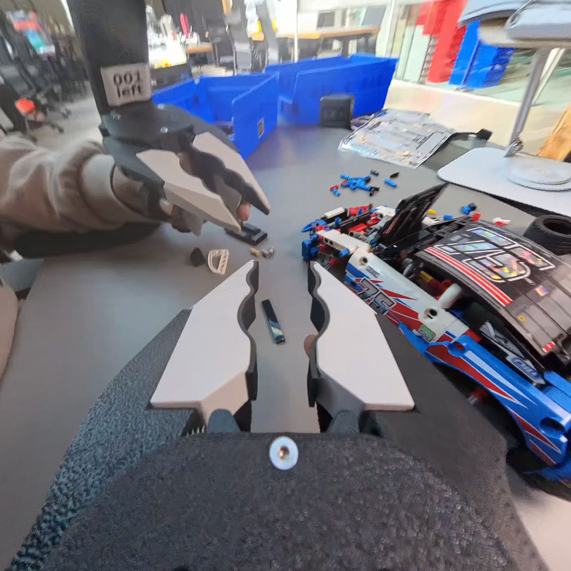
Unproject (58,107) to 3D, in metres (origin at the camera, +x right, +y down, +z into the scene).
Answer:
(-3.605, -2.825, 3.809)

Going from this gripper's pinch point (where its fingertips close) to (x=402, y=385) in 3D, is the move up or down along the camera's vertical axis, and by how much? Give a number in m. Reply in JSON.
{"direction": "down", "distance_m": 0.042}

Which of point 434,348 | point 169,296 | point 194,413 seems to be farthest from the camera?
point 169,296

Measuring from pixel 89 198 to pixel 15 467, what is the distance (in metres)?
0.236

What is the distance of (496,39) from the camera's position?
1.004 ft

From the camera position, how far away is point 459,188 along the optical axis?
0.349 metres

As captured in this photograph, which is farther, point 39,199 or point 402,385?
point 39,199

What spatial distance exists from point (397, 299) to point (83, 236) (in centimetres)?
37.0

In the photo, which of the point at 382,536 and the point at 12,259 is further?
the point at 12,259

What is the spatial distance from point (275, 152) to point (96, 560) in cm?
56.3

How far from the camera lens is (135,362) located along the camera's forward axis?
73 mm

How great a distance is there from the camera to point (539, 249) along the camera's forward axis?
0.513ft

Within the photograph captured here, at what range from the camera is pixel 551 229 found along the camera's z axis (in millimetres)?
257

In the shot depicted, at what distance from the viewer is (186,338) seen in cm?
8.1

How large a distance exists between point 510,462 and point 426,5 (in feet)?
19.042

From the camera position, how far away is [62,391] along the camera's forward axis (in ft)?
0.614

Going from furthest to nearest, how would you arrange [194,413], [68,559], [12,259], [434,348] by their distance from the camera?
1. [12,259]
2. [434,348]
3. [194,413]
4. [68,559]

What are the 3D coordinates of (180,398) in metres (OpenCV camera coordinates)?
(-0.028, 0.030, 0.064)

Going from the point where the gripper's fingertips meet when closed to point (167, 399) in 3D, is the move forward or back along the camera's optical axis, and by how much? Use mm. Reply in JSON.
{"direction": "back", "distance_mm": 89}

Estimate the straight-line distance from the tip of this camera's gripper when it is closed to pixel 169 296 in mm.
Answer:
155

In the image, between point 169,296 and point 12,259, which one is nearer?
point 169,296

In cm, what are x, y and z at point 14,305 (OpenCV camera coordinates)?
(-27.6, 2.0, 24.4)

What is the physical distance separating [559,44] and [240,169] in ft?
1.231

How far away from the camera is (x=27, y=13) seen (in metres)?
3.377

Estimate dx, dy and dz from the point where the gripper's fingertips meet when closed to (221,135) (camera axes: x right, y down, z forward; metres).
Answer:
(-0.059, -0.124, 0.068)

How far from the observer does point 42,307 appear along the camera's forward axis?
250mm

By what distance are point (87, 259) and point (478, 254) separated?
40.0 cm
